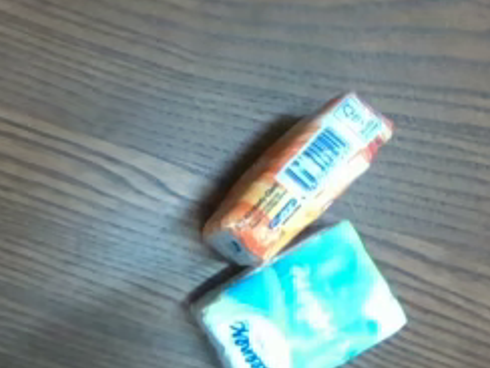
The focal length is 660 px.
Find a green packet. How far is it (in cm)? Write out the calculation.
Location: (306, 312)
Endpoints: (223, 365), (378, 272)
Size in pixels = sqrt((378 - 223)^2 + (365 - 272)^2) = 181 px
Physical size ≈ 7.5 cm
Distance = focal length * physical size / size in pixels = 660 * 7.5 / 181 = 27.3 cm
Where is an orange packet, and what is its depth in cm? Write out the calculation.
Location: (314, 161)
Endpoints: (221, 252), (370, 108)
Size in pixels = sqrt((370 - 221)^2 + (252 - 108)^2) = 207 px
Physical size ≈ 8.0 cm
Distance = focal length * physical size / size in pixels = 660 * 8.0 / 207 = 25.5 cm
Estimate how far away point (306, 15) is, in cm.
30.4
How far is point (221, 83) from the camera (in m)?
0.296
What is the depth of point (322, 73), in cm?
30.3
